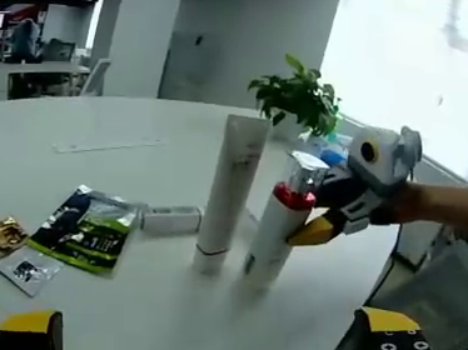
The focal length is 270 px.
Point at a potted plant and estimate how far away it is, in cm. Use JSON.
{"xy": [298, 103], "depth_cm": 95.3}
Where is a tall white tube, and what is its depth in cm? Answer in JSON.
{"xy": [243, 144], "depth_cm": 24.0}
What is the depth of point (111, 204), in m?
0.380
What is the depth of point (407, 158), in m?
0.235
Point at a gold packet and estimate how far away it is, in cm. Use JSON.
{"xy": [3, 236], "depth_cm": 25.5}
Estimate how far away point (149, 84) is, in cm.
293.2
